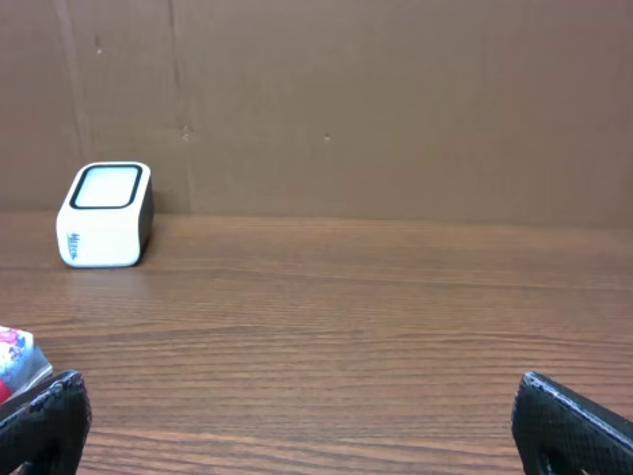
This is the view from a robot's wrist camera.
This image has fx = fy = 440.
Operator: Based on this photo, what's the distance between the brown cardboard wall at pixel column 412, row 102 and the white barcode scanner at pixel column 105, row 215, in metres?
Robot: Approximately 0.402m.
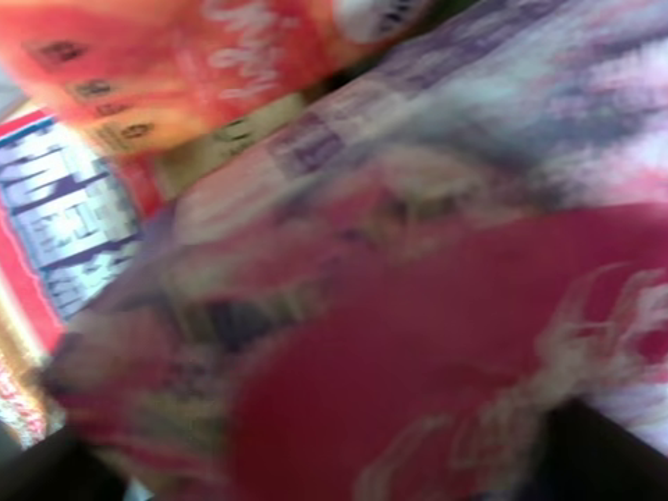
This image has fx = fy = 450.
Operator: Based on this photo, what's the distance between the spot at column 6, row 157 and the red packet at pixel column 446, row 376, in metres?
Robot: Approximately 0.101m.
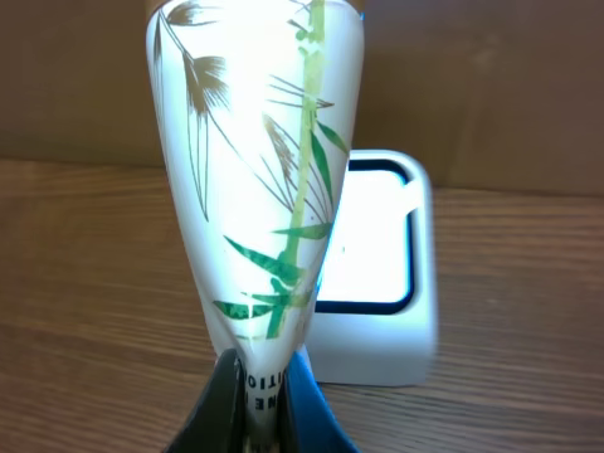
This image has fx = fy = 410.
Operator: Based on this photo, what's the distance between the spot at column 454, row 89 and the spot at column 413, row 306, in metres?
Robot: Approximately 0.146m.
